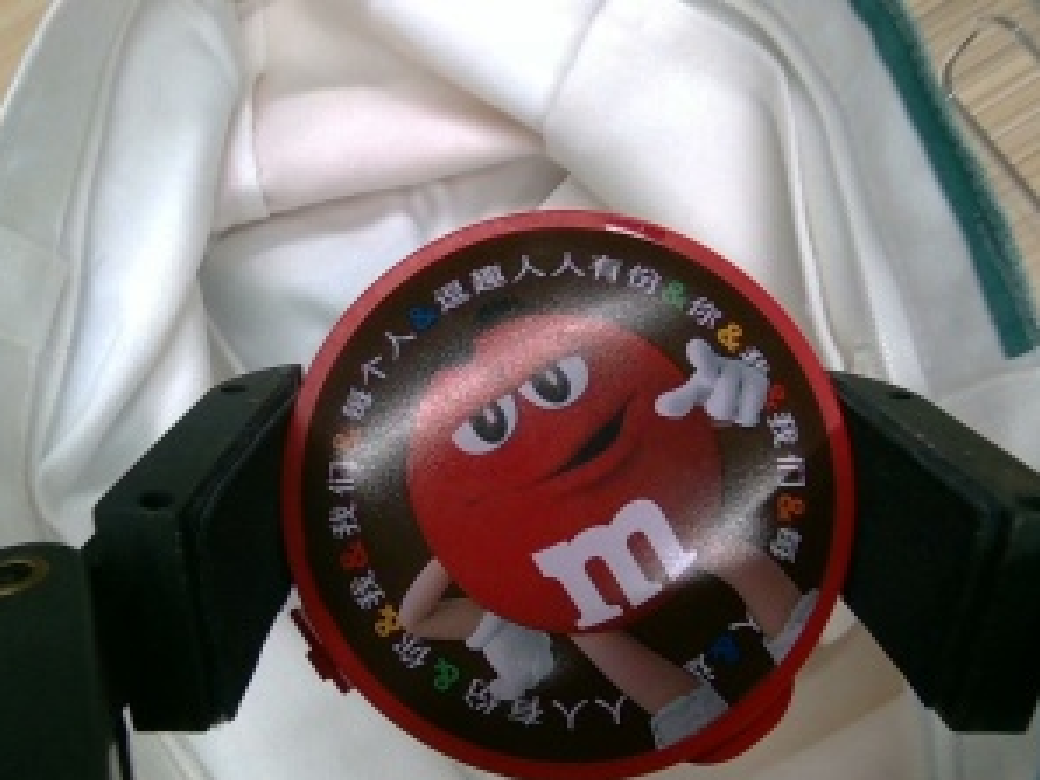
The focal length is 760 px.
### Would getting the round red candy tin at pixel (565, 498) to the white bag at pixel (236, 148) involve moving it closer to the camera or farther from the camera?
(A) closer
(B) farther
B

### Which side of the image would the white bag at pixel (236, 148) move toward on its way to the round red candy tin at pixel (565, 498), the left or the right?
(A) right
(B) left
A

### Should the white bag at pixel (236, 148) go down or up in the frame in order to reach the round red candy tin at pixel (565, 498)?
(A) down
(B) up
A

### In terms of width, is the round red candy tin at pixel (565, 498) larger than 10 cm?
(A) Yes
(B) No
B

